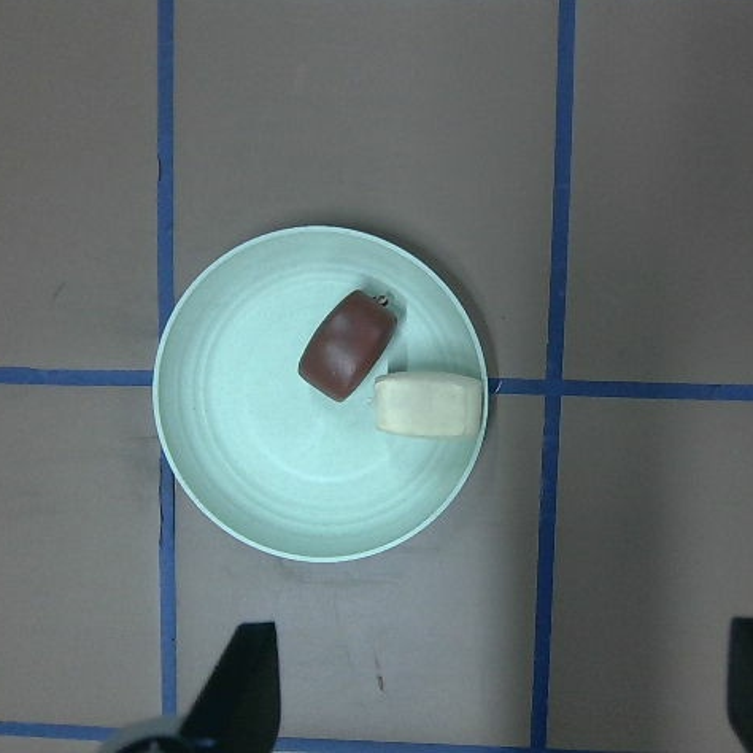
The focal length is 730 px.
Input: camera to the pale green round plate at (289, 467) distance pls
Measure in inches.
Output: Approximately 18.0 inches.
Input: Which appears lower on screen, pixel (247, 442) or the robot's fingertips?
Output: The robot's fingertips.
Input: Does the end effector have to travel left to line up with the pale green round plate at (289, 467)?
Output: Yes
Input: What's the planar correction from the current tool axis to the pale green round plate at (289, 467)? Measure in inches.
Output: 4.2 inches to the left, 1.3 inches down.
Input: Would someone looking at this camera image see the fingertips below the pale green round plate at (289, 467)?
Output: Yes.
